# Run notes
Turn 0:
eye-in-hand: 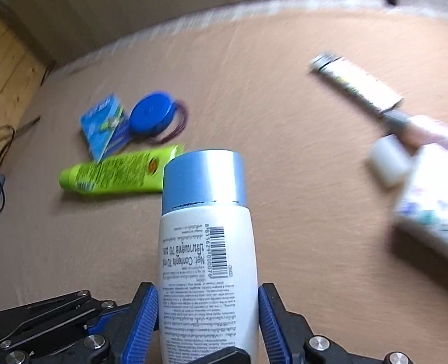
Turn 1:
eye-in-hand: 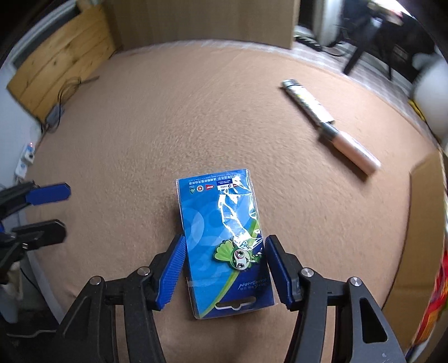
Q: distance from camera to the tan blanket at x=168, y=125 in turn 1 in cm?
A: 18.6
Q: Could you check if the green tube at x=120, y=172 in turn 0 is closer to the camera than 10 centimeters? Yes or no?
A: No.
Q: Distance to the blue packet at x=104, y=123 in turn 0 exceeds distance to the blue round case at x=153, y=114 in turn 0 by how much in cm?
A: 4.0
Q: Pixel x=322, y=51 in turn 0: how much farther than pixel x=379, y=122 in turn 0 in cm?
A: 5.0
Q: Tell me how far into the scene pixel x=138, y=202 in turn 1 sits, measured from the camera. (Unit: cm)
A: 15.8
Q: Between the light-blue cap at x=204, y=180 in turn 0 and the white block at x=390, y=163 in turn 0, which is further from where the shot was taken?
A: white block
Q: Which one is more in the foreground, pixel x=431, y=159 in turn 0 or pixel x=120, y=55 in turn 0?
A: pixel x=431, y=159 in turn 0
